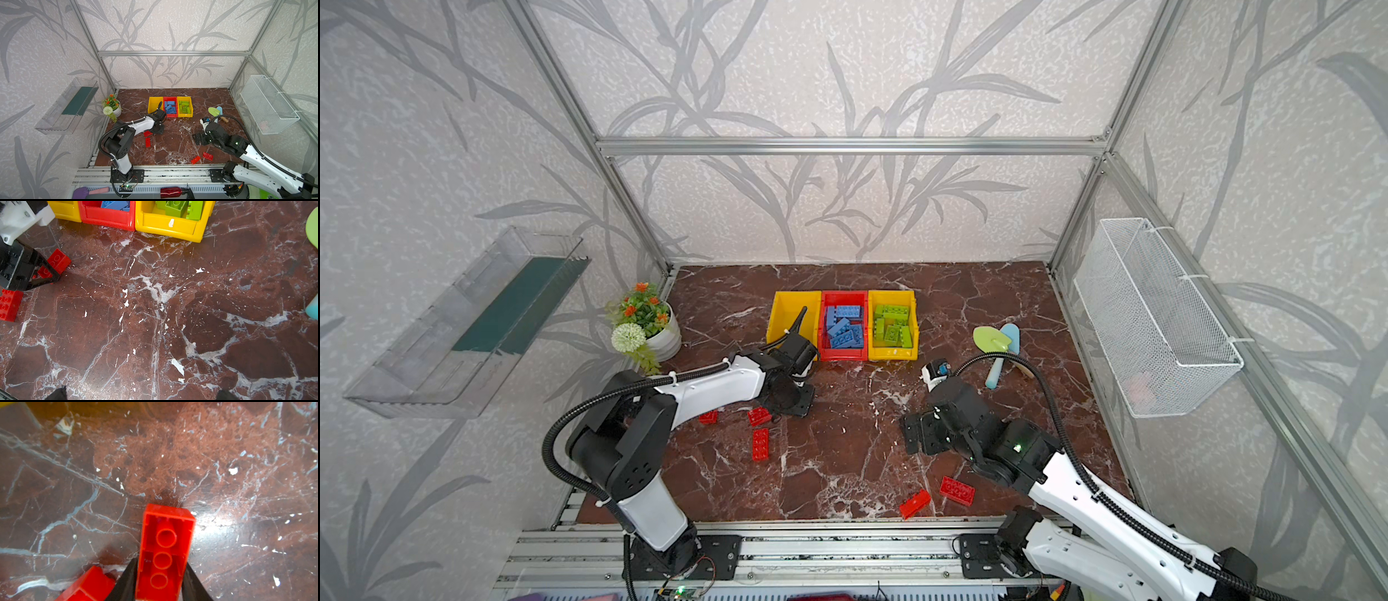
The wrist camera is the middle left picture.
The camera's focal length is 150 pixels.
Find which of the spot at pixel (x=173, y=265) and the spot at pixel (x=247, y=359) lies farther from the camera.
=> the spot at pixel (x=173, y=265)
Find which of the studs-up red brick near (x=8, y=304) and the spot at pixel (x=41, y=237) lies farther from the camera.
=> the spot at pixel (x=41, y=237)
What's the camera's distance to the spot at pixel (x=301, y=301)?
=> 260 mm
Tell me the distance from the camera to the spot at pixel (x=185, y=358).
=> 246 mm
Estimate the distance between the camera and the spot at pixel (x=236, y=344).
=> 248 mm
